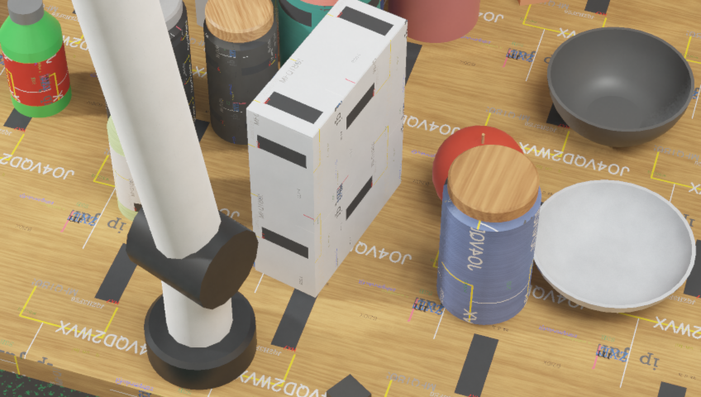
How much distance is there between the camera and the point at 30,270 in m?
1.493

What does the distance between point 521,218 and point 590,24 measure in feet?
1.259

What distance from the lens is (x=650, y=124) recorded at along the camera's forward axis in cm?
159.9

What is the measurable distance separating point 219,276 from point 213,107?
0.911ft

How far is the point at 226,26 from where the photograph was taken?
4.864 feet

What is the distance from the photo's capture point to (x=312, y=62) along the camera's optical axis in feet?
4.524

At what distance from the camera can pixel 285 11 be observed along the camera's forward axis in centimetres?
151.1

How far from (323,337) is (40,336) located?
0.229 meters

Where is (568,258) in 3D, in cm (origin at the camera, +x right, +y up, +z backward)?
(18.3, -5.0, -150.0)

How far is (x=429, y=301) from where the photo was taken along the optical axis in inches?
58.05

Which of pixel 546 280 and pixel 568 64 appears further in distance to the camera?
pixel 568 64

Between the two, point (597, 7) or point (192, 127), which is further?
point (597, 7)

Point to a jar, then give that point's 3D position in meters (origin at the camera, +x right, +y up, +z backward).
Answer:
(488,234), at (0.105, -0.027, -1.365)

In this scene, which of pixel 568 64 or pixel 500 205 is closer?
pixel 500 205

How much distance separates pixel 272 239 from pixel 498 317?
0.194m

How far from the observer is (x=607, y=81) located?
162.9cm

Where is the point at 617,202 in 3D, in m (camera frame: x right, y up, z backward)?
(0.227, -0.003, -1.520)

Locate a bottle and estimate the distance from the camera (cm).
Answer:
(35, 59), 155.4 cm

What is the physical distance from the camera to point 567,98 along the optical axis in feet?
5.276
